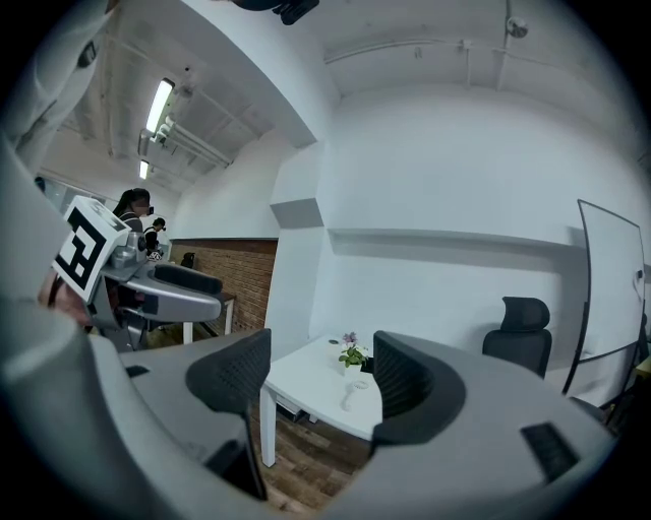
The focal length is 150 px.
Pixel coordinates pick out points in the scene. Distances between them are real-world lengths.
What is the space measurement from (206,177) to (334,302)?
156.25 inches

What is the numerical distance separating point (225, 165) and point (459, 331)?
3.65 m

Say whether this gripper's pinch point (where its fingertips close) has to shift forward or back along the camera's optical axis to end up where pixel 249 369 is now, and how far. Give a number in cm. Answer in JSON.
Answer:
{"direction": "back", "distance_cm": 4.2}

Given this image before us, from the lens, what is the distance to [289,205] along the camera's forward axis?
3.296 ft

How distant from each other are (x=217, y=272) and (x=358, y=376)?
2218 mm

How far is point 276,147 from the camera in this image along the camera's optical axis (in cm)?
166.1

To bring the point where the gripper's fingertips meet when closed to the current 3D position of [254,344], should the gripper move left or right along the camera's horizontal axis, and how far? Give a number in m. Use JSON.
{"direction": "left", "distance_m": 0.031}

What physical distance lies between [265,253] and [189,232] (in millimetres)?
2511

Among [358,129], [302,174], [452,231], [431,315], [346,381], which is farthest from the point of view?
[358,129]

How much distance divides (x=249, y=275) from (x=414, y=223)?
62.69 inches

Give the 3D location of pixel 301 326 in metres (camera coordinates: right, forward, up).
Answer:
(-0.152, 0.943, -0.456)

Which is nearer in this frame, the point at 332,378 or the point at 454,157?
the point at 332,378

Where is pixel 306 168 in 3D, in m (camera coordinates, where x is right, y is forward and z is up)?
(-0.127, 0.982, 0.620)

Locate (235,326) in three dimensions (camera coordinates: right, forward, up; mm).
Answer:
(-1043, 1556, -817)

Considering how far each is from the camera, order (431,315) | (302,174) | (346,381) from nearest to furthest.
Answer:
(346,381) < (431,315) < (302,174)

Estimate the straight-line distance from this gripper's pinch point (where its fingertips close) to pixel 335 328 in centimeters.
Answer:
103.4

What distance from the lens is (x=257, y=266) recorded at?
60.62 inches

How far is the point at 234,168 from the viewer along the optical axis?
2109 millimetres

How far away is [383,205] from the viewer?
874 mm

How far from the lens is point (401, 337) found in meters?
0.07

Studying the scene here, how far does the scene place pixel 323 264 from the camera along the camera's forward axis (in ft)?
3.37

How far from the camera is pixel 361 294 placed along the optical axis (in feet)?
3.27

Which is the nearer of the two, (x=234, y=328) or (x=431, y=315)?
(x=431, y=315)

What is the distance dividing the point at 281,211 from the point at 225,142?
248.6 cm

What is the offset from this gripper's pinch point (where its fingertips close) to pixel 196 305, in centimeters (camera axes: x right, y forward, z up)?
(-11.1, 0.7, 0.8)

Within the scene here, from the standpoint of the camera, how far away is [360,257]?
41.26 inches

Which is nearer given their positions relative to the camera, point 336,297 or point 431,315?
point 431,315
